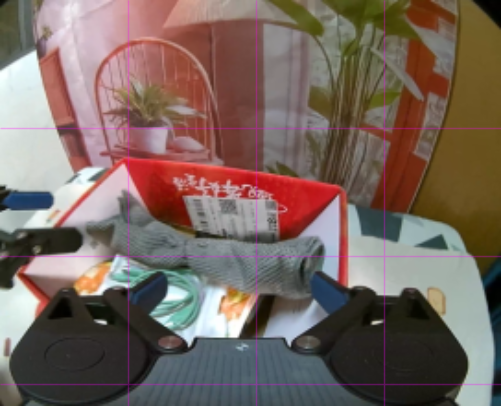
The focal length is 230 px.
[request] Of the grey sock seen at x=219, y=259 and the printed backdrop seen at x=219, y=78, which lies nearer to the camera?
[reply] The grey sock.
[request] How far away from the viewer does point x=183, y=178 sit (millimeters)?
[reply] 297 mm.
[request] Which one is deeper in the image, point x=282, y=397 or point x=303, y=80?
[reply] Point x=303, y=80.
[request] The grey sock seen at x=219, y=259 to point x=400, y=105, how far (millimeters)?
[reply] 447 mm.
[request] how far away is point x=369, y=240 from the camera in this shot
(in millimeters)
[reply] 346 mm.
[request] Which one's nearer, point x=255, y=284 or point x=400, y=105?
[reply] Point x=255, y=284.
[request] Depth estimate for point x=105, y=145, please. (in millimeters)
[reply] 685 mm.
